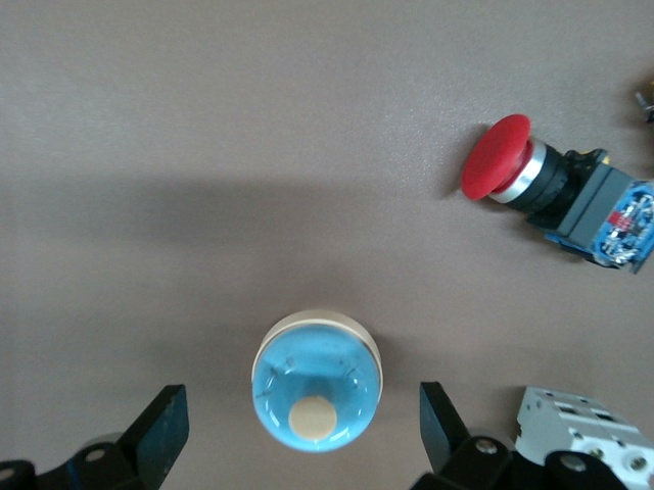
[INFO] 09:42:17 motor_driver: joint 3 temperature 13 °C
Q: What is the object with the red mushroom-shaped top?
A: A push-button switch
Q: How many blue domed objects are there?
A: One
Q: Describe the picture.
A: A robot's black gripper fingers are seen over a grey surface holding a blue domed object with a cream base, a red push-button switch and a white block with holes, with part of another item at the right edge.
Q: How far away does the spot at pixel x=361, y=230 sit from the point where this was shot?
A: Roughly 19.0 centimeters.
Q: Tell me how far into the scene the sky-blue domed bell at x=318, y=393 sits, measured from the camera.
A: Roughly 16.5 centimeters.
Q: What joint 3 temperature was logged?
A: The logged temperature of joint 3 was 13 °C.
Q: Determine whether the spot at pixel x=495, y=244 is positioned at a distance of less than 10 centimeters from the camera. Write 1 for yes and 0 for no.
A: 0
